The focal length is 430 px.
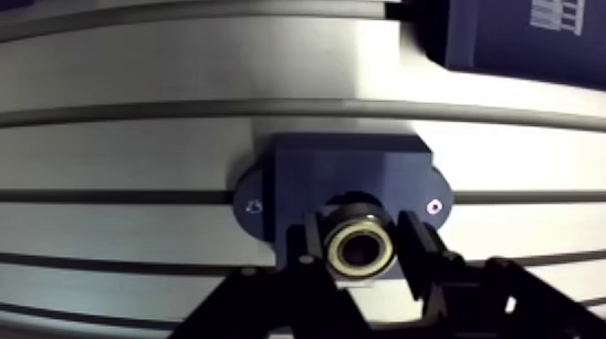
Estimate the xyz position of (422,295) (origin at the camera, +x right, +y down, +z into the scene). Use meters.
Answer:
(0.043, 0.044, 0.142)

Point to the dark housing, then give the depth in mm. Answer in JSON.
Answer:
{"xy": [349, 174], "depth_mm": 198}

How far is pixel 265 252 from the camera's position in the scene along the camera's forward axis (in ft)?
0.798

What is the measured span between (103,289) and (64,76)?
0.141 meters

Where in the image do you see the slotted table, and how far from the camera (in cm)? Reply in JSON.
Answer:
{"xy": [95, 152], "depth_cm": 21.3}

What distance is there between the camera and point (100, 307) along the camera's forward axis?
258 millimetres

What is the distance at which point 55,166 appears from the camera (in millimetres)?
215

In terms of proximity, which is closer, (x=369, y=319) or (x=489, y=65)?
(x=489, y=65)

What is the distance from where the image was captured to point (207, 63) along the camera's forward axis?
0.648 feet

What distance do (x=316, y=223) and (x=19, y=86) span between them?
0.178 m

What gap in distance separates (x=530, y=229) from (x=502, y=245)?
2.2cm

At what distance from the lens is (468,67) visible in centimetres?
17.4

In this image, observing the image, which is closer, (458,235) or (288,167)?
(288,167)

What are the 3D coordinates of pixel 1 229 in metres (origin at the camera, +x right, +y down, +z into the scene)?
(-0.202, 0.039, 0.231)

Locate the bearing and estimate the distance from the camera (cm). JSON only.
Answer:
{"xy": [358, 245], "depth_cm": 17.7}

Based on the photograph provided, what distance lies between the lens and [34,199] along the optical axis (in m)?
0.225

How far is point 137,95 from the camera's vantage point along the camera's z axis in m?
0.202

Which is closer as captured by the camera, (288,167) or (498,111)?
(288,167)

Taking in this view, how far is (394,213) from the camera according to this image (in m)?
0.207

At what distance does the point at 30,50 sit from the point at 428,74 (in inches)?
8.26
